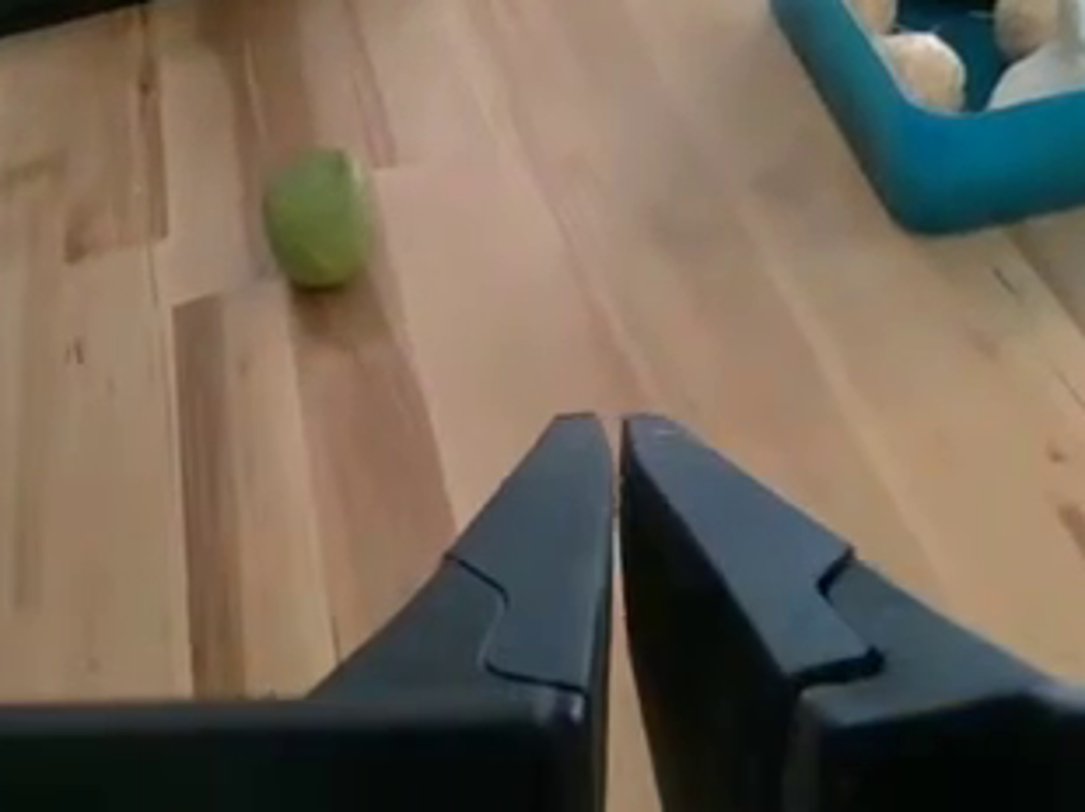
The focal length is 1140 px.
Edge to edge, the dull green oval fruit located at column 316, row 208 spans 3.9 cm.
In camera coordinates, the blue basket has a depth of 39.3 cm.
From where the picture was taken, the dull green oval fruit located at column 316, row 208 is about 42.2 cm away.
